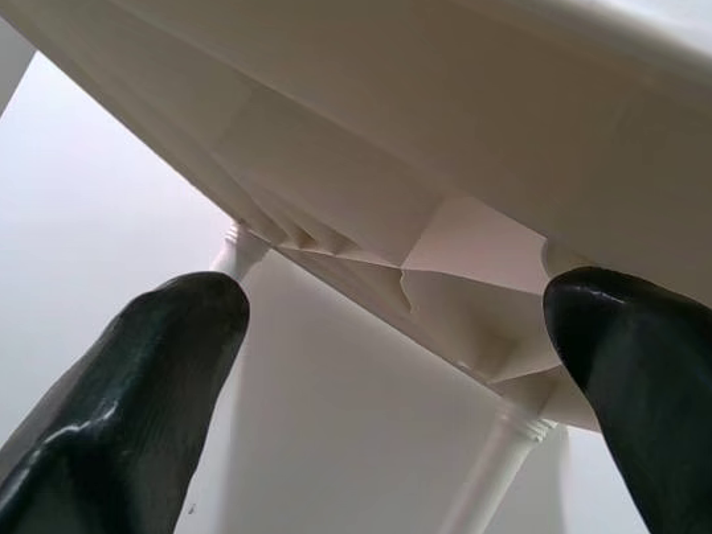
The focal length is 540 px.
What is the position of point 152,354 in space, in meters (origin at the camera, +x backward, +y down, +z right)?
(-0.067, 0.011, -0.025)

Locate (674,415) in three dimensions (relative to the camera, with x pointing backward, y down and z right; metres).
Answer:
(-0.070, 0.019, 0.041)

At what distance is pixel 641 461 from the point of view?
0.076 meters

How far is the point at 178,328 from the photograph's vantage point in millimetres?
73

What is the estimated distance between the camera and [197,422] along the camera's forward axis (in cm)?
8.1

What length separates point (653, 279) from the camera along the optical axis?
0.280 feet

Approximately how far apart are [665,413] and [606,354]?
0.048ft

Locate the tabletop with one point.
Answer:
(490, 103)

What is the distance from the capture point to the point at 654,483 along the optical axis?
0.073 meters

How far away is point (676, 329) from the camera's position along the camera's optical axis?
2.76 inches

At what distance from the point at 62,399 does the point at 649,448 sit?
7.5 centimetres

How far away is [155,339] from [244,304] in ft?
0.122

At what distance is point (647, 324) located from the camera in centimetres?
7.4

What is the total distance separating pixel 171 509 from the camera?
73 mm
